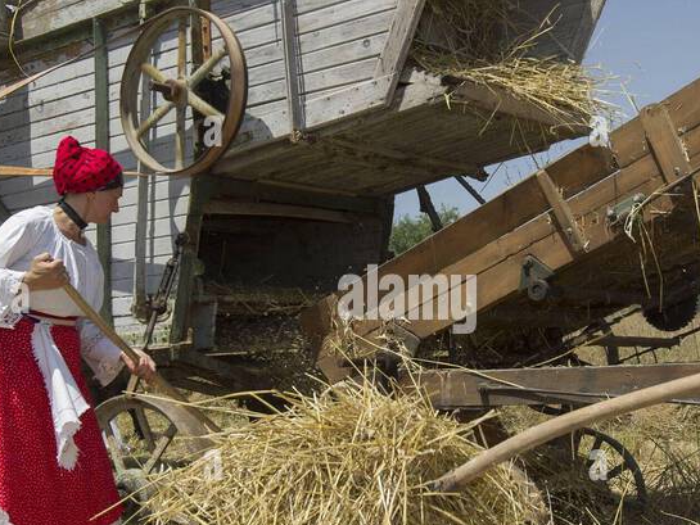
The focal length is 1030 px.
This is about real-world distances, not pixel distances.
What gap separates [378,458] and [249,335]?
111 inches

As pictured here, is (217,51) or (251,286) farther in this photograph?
(251,286)

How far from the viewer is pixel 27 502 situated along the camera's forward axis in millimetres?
3837

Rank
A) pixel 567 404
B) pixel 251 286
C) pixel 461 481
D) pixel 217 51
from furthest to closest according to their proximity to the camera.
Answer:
pixel 251 286
pixel 217 51
pixel 567 404
pixel 461 481

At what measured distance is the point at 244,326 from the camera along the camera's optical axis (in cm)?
543

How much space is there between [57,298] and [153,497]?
119 centimetres

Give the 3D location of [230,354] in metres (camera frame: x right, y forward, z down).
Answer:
(-0.59, 5.18, 0.47)

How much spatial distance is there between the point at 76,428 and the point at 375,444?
165 cm

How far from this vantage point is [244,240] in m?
5.94

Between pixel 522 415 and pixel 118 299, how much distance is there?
2.91 meters

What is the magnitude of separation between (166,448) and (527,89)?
7.17 feet

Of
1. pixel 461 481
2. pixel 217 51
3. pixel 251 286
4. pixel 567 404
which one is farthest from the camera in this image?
pixel 251 286

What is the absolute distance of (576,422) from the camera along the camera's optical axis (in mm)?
2432

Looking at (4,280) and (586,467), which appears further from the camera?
(586,467)

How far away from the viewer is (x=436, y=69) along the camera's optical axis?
430cm

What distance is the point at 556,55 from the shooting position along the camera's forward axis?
15.9 feet

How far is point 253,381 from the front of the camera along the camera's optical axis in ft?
17.2

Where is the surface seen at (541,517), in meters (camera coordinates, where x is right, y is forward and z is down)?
(0.78, 4.07, 1.04)

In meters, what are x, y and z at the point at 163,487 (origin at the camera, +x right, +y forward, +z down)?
(-0.57, 3.16, 0.69)

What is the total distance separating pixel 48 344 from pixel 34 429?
33cm

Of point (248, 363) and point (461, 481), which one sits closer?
point (461, 481)

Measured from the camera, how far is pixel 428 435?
2742mm

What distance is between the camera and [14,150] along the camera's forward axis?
5693 mm
